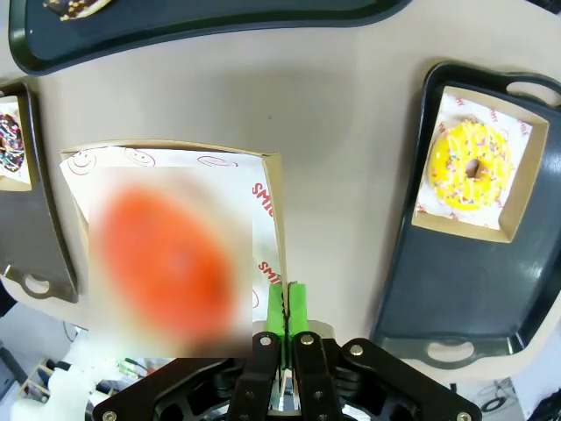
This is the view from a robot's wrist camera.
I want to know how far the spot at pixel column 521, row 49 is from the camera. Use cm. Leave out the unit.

23.8

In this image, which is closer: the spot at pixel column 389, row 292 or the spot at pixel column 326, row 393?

spot at pixel column 326, row 393

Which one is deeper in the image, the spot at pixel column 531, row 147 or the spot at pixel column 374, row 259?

spot at pixel column 374, row 259

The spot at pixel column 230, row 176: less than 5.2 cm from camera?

no

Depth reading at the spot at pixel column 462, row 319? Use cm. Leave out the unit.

39.5

